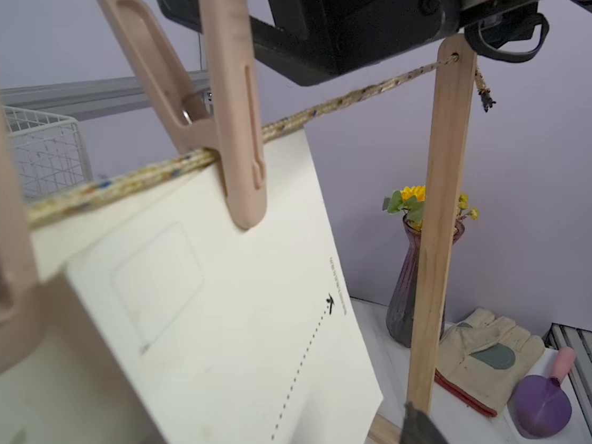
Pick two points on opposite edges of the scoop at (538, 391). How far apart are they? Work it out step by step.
Actual span ≈ 7.3 cm
Edge pixels: (514, 390), (565, 393)
Apparent span = √((565 - 514)² + (393 - 390)²) = 51 px
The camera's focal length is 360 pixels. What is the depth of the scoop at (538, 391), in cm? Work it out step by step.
Depth = focal length × actual span / apparent span = 360 × 7.3 / 51 = 51.5 cm
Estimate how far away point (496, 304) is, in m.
0.736
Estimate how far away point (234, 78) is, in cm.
8.1
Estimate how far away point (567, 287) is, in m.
0.681
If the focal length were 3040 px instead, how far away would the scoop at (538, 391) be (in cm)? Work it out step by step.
Depth = focal length × actual span / apparent span = 3040 × 7.3 / 51 = 435.1 cm
